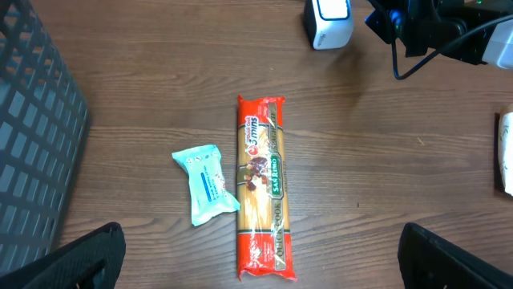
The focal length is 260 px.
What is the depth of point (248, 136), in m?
0.449
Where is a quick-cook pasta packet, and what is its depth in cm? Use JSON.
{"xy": [264, 246], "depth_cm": 38.6}
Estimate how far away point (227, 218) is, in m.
0.427
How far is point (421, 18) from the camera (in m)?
0.342
